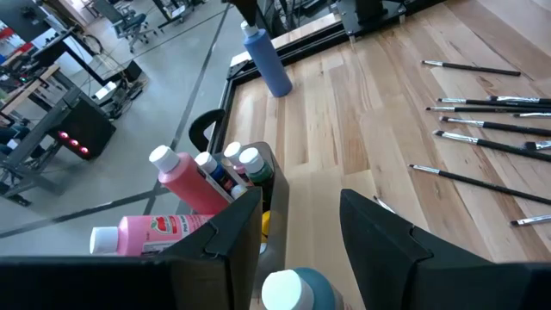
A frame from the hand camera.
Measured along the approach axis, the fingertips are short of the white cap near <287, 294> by 3.1 cm.
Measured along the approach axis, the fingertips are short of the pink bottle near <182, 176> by 21.5 cm.
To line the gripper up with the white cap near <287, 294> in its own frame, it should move 0.4 cm to the left and 7.7 cm down.
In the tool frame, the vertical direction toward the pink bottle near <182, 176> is down.
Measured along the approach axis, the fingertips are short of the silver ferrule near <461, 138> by 24.7 cm.
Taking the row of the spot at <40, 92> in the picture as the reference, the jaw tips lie below it.
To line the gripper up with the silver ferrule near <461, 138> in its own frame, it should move 22.7 cm to the right and 4.3 cm down.
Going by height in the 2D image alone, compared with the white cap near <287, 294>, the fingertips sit higher.
